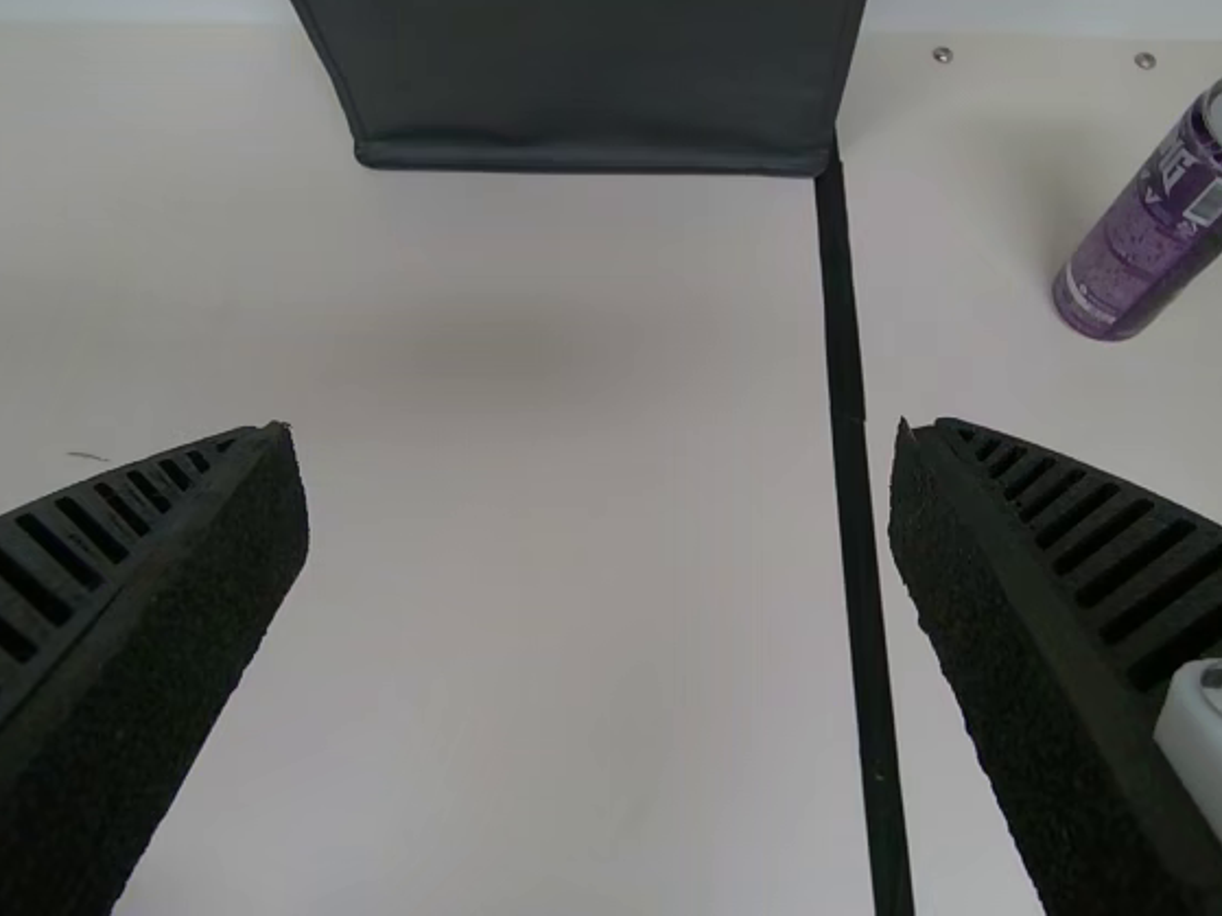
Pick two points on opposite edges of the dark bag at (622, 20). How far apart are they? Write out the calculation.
Real size: about 29.1 cm
Edge pixels: (302, 20), (858, 20)
Size in the image = 858 - 302 = 556 px
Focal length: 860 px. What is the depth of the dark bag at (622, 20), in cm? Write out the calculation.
Distance from the camera = focal length * real size / size in the image = 860 * 29.1 / 556 = 45.0 cm
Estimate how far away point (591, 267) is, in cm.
51.1
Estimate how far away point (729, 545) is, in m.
0.441
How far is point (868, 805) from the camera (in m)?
0.390
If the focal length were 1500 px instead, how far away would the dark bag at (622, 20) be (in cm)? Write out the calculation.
Distance from the camera = focal length * real size / size in the image = 1500 * 29.1 / 556 = 78.5 cm
